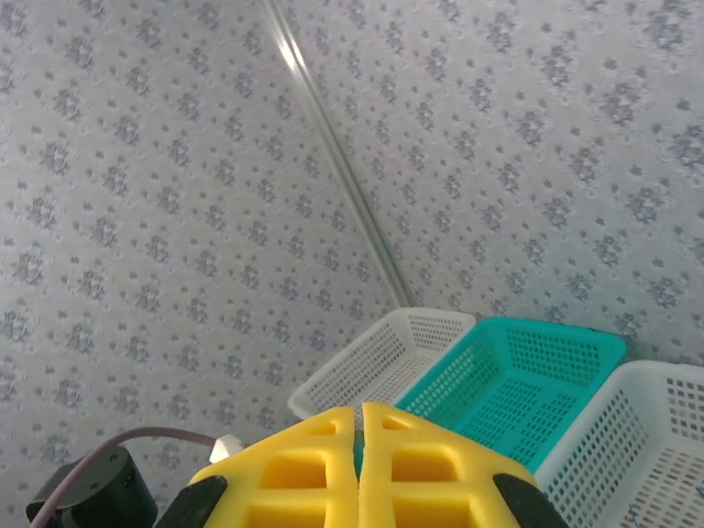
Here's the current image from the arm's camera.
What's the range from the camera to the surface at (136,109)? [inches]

~28.3 inches

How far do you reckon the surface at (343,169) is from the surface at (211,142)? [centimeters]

~28.0 centimeters

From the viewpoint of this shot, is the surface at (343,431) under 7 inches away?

yes

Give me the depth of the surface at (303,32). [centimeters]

~82.6 centimeters

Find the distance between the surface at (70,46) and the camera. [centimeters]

~66.4 centimeters

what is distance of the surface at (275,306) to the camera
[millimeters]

~863 millimeters

